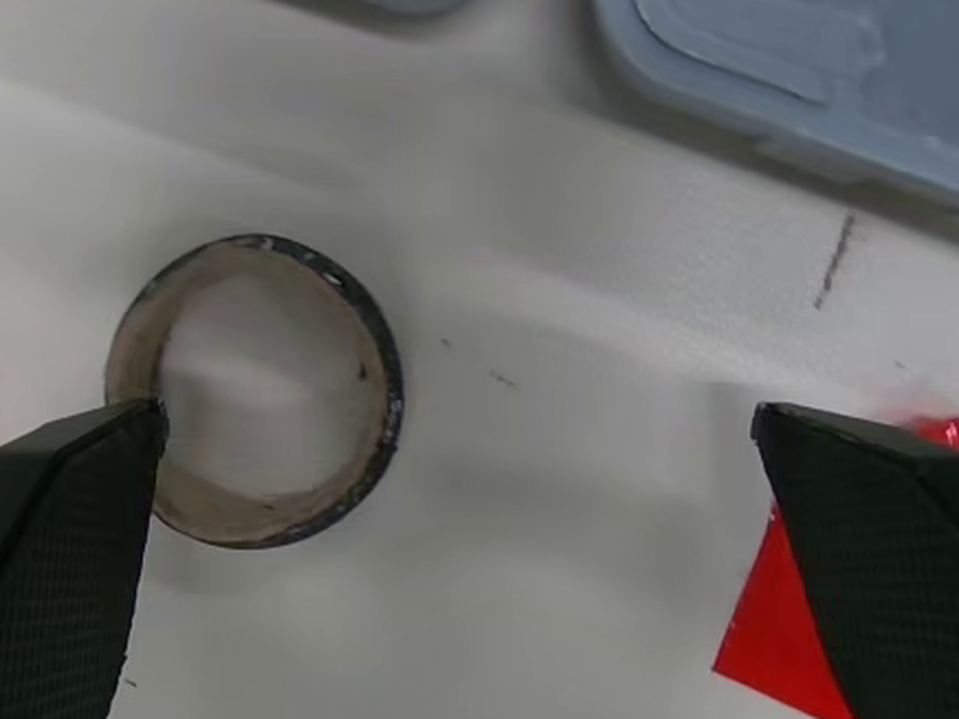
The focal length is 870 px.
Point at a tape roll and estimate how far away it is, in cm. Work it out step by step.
Location: (256, 392)
Opposite edges: (197, 249), (320, 532)
Apparent span = √((320 - 197)² + (532 - 249)²) = 309 px
Actual span ≈ 4.1 cm
Depth = focal length × actual span / apparent span = 870 × 4.1 / 309 = 11.5 cm
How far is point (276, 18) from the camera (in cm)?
11.2
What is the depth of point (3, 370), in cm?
12.2
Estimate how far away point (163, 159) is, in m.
0.12
